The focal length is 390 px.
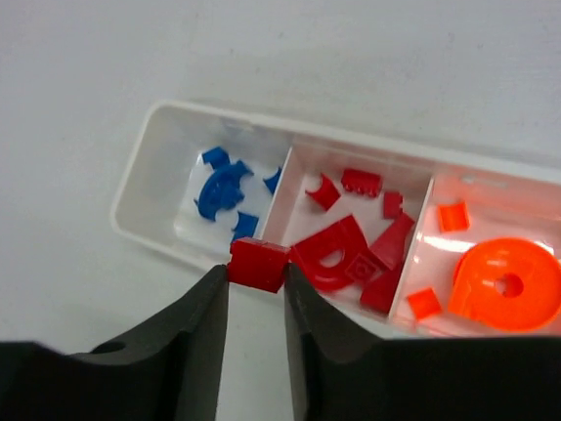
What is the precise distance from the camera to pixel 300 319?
0.295 feet

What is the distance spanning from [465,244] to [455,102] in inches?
3.76

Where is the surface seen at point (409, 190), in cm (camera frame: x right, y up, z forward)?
(8.1, 1.2, 24.6)

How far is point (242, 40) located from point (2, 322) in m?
0.343

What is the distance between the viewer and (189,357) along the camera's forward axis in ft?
0.247

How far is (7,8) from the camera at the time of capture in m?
0.455

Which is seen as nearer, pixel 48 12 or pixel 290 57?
pixel 290 57

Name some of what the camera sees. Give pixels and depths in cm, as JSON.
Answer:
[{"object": "white three-compartment tray", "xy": [164, 109], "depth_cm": 26.7}, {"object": "small red brick", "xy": [259, 262], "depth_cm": 14.2}]

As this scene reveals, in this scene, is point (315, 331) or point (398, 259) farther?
point (398, 259)

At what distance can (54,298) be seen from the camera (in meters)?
0.338

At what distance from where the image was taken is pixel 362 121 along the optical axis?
0.910 ft

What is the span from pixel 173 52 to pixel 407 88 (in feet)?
0.688

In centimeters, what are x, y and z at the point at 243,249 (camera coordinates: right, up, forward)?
(-1.4, -1.5, 14.3)

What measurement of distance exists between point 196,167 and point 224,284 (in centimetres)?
19.9

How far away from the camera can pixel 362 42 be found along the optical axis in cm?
29.0

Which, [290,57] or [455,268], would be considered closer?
[455,268]

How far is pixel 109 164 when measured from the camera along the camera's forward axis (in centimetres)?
34.9

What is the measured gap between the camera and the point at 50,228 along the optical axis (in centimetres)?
35.7
